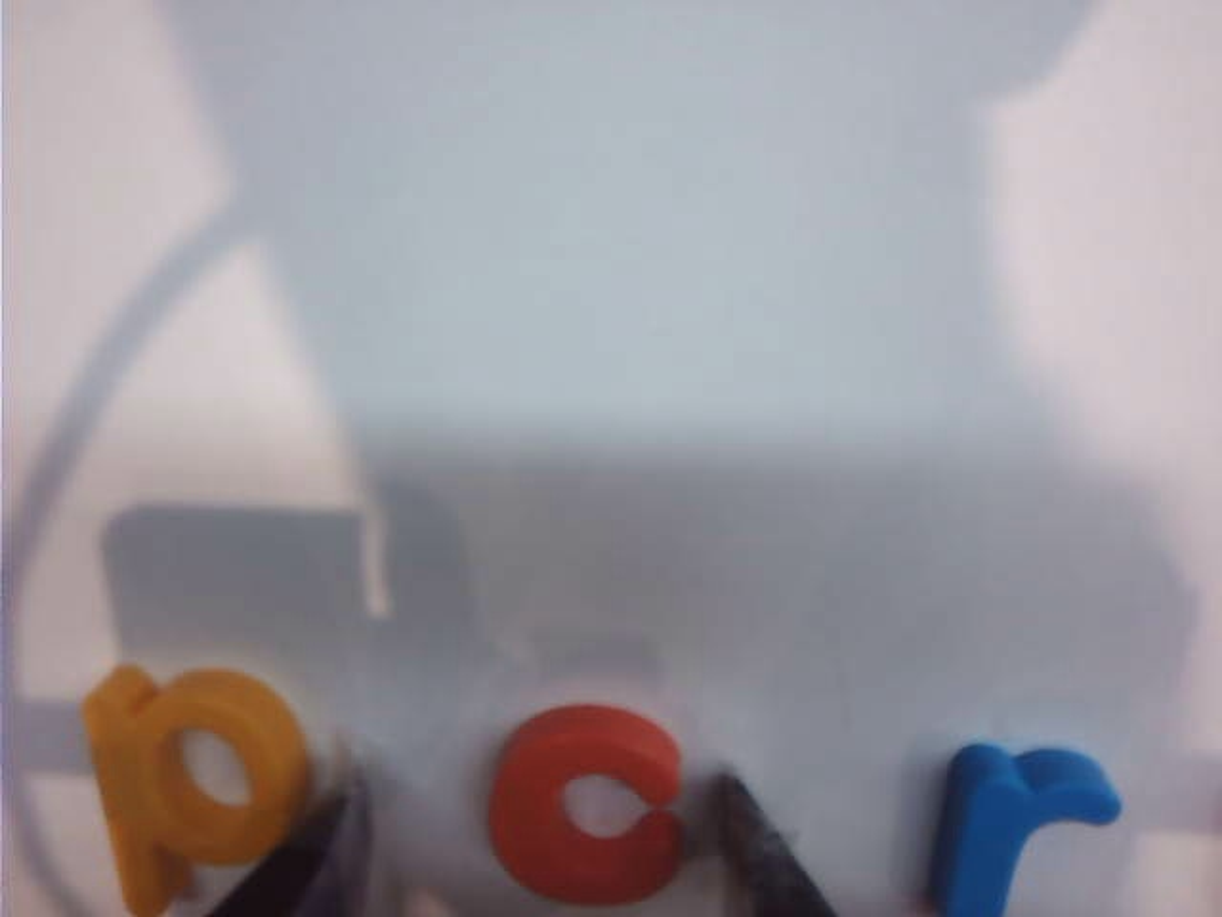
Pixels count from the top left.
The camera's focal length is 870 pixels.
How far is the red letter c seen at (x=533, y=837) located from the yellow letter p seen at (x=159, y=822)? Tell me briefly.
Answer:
Just about 4.4 cm.
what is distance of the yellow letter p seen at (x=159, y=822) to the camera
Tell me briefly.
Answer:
Roughly 10.2 cm.
